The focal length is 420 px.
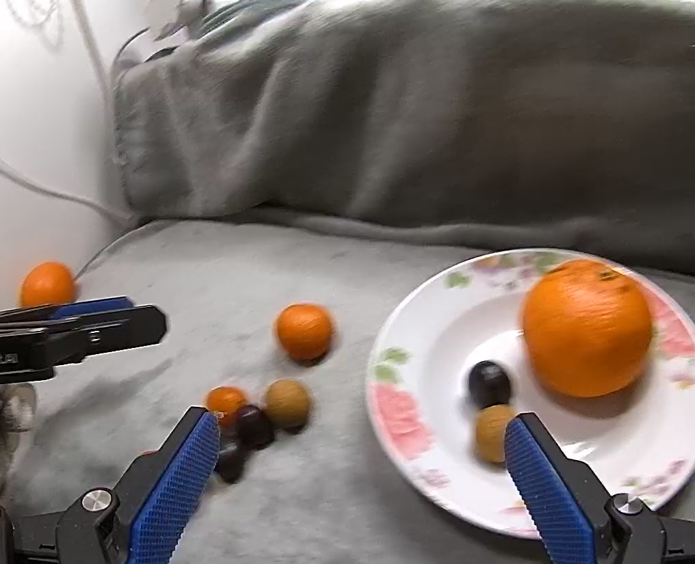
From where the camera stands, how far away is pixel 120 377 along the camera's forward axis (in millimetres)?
292

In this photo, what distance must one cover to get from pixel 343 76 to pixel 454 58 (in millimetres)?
88

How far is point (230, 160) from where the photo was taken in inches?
15.03

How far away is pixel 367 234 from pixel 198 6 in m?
0.285

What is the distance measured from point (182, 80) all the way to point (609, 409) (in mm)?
449

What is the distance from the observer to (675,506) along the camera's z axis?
0.421 feet

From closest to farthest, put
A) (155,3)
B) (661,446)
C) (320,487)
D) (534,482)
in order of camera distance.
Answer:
(534,482)
(661,446)
(320,487)
(155,3)

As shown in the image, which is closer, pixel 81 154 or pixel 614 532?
pixel 614 532

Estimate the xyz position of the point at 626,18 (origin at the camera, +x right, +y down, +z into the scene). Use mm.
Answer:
(161, -158, 169)

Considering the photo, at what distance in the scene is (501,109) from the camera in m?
0.243

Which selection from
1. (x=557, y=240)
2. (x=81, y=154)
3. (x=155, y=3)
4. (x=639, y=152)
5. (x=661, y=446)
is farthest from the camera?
(x=81, y=154)

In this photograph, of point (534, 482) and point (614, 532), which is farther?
point (534, 482)

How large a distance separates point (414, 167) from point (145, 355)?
25.6 cm

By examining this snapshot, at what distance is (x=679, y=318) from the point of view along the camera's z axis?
0.178m

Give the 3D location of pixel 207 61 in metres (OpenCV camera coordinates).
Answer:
(-0.121, -0.192, 0.315)

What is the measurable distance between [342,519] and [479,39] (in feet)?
0.913

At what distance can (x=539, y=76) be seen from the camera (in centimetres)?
21.9

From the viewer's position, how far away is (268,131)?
0.336 m

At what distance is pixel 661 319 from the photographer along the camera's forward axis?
0.613ft

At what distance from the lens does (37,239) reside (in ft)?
1.346

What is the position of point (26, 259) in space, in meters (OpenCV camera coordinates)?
(-0.388, -0.033, 0.399)

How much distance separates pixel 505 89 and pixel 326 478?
0.250m

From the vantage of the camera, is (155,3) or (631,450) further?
(155,3)
